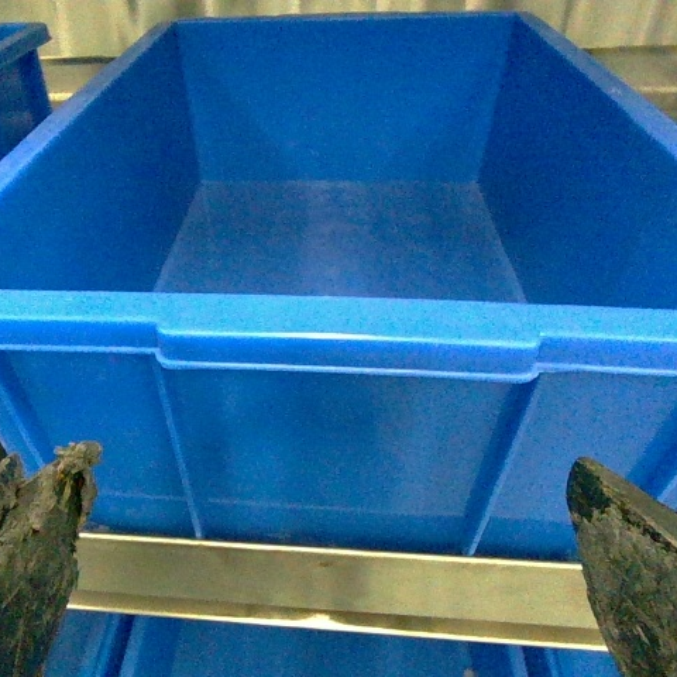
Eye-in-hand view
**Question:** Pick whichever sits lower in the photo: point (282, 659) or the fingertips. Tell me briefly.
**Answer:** In the photo, point (282, 659) appears lower than the fingertips.

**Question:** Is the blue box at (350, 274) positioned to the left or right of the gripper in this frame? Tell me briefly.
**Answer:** Pretty sure it's right.

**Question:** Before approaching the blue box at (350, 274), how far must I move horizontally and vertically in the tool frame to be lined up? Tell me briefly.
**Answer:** You'd move 2.1 inches to the right and 5.0 inches down.

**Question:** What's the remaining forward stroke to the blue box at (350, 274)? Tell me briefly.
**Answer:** The blue box at (350, 274): 15.4 inches.

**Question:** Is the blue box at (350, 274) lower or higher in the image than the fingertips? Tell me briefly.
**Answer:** In the image, the blue box at (350, 274) appears higher than the fingertips.

